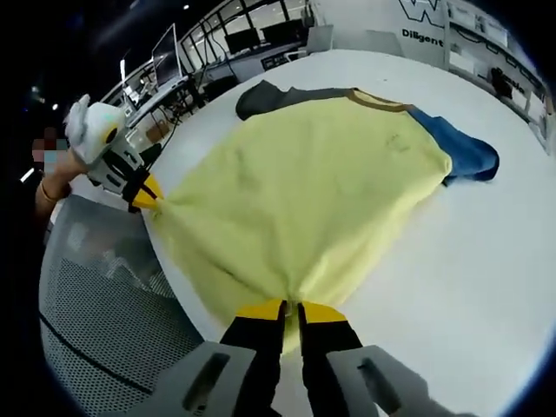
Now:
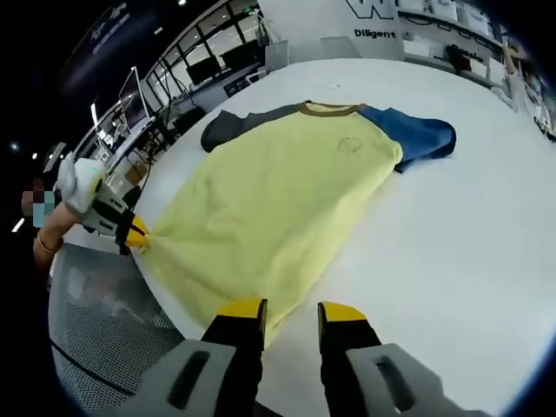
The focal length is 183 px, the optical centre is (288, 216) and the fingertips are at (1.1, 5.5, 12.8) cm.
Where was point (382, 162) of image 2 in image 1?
[431, 171]
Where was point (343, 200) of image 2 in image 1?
[390, 203]
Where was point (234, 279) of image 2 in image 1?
[261, 271]
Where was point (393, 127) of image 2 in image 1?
[442, 136]
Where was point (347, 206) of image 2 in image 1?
[394, 210]
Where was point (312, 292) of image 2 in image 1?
[345, 301]
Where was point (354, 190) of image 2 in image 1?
[401, 195]
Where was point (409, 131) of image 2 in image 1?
[457, 146]
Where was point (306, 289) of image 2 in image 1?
[342, 300]
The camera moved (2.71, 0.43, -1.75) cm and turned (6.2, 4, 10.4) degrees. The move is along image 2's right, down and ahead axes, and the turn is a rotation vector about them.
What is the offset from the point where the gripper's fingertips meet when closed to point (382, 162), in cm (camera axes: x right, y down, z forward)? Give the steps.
Same point in image 1: (431, 171)
Lens distortion: too large to triangulate
Estimated depth ~ 18.0 cm
Right of the camera ~ 10.6 cm
Down from the camera ~ -6.2 cm
Offset = (right, down, depth) - fingertips = (10.6, -6.2, 18.0) - (1.1, 5.5, 12.8) = (9.5, -11.7, 5.2) cm
If I closed now, would that point be between the fingertips? no
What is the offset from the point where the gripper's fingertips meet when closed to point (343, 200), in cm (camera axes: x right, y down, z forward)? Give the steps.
Same point in image 1: (390, 203)
Lens distortion: too large to triangulate
Estimated depth ~ 17.0 cm
Right of the camera ~ 5.3 cm
Down from the camera ~ -1.6 cm
Offset = (right, down, depth) - fingertips = (5.3, -1.6, 17.0) - (1.1, 5.5, 12.8) = (4.2, -7.1, 4.2) cm
If I closed now, would that point be between the fingertips? no
